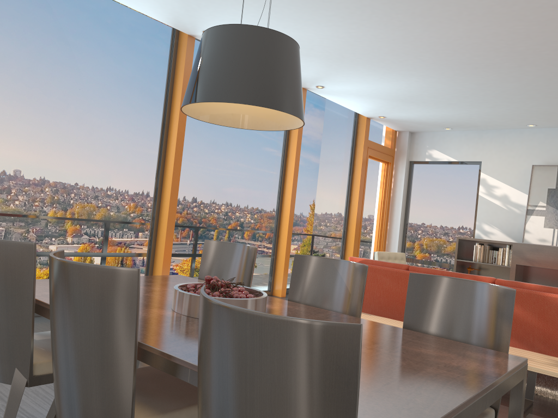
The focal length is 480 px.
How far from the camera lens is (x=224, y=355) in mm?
1044

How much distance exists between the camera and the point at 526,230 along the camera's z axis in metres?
7.94

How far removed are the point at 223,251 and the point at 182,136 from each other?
2666 mm

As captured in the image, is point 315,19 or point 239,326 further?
point 315,19

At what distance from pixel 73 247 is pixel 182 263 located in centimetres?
143

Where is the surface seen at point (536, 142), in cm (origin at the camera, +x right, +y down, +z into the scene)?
(440, -107, 826)

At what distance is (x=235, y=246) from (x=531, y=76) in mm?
4516

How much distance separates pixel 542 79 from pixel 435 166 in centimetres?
370

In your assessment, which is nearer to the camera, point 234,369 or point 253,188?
point 234,369

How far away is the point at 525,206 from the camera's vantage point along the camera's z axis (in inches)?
326

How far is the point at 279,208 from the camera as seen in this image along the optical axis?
725 cm

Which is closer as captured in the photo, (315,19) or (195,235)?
(315,19)

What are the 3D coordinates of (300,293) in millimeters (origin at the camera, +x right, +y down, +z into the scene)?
(122, 506, 2746)

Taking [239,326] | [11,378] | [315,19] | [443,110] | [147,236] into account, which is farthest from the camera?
[443,110]

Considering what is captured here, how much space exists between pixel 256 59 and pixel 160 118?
3800 mm

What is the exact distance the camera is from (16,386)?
6.28 ft

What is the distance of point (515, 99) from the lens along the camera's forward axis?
6.74 m

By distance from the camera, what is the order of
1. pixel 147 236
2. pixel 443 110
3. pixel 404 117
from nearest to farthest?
pixel 147 236 → pixel 443 110 → pixel 404 117

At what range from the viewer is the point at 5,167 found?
4302 mm

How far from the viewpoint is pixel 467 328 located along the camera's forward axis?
2.21 meters

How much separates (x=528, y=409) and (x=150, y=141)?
438 centimetres

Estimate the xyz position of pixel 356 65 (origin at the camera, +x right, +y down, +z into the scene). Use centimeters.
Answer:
(96, -173, 600)

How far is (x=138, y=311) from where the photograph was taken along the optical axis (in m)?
1.47
